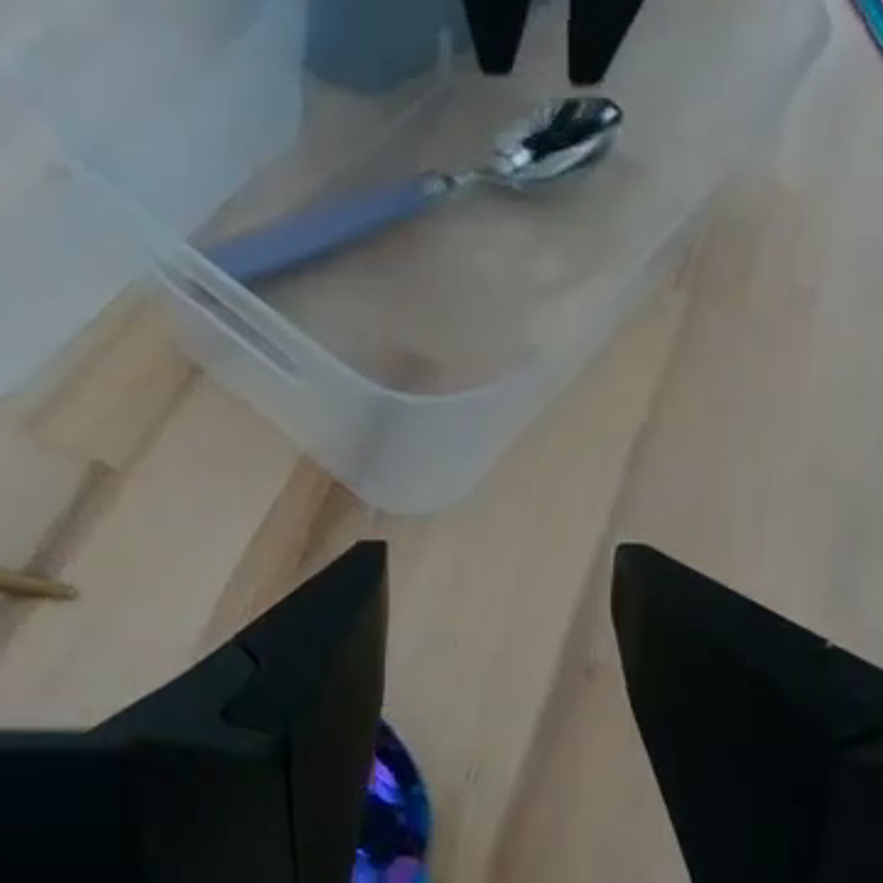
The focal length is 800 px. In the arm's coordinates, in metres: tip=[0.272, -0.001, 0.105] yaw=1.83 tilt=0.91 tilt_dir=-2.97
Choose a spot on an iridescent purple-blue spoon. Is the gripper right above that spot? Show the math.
Iridescent purple-blue spoon: pixel (388, 798)
Where the gripper would land: (436, 750)
Offset right in the picture ≈ -0.012 m
Offset up in the picture ≈ -0.014 m
Picture right, in the arm's axes = (cos(yaw), sin(yaw)) = (cos(1.83), sin(1.83)) = (-0.256, 0.967)
Picture up, in the arm's axes = (-sin(yaw), cos(yaw)) = (-0.967, -0.256)
Move = offset right * picture right + offset up * picture up = -0.012 * (-0.256, 0.967) + (-0.014) * (-0.967, -0.256) = (0.017, -0.008) m
New position = tip + move = (0.272, -0.001) + (0.017, -0.008) = (0.289, -0.009) m
Distance to move = sqrt(0.017^2 + (-0.008)^2) = 0.019 m
Lined up (within 0.02 m)? 0.019 < 0.02, so yes
